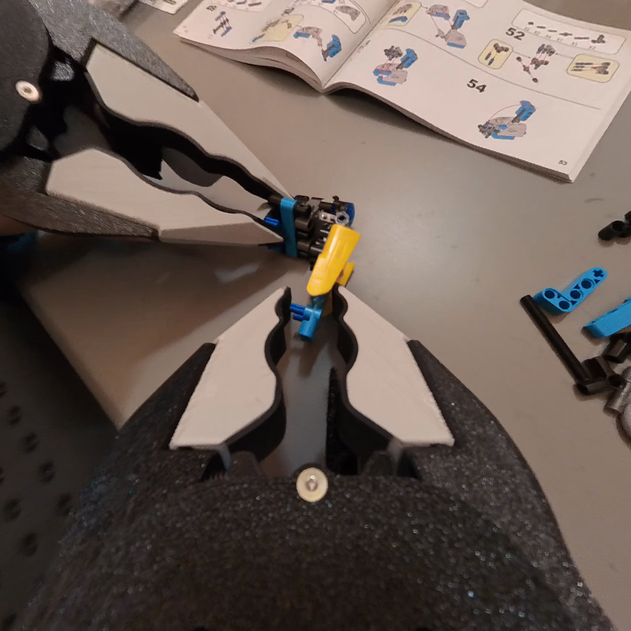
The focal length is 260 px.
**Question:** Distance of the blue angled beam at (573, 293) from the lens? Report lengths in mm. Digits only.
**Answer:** 138

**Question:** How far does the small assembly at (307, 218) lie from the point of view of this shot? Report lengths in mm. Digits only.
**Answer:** 146

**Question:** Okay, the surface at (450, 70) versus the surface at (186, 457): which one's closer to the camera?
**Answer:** surface at (186, 457)

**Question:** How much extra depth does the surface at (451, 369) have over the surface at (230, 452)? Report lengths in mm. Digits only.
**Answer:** 79

